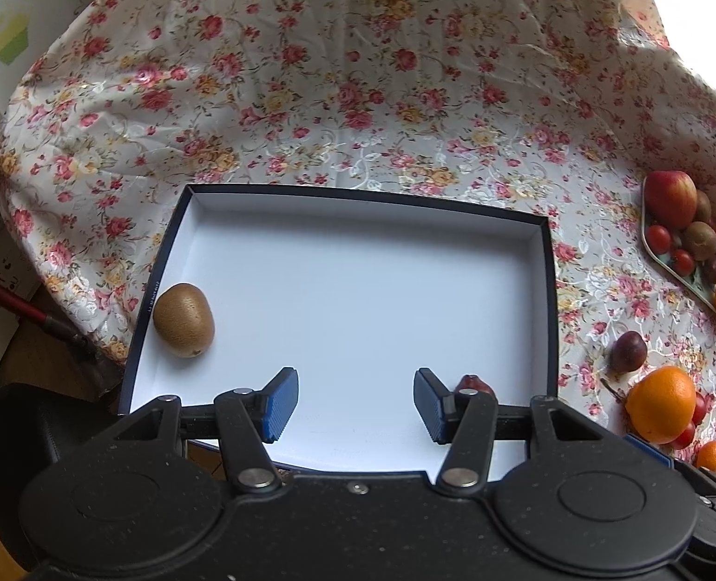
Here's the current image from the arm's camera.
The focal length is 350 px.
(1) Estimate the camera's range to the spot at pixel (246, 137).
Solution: 346 mm
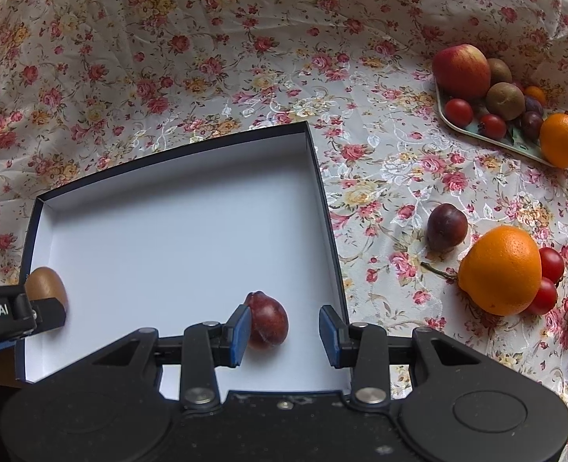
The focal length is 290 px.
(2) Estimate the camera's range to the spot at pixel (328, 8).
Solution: 302 mm
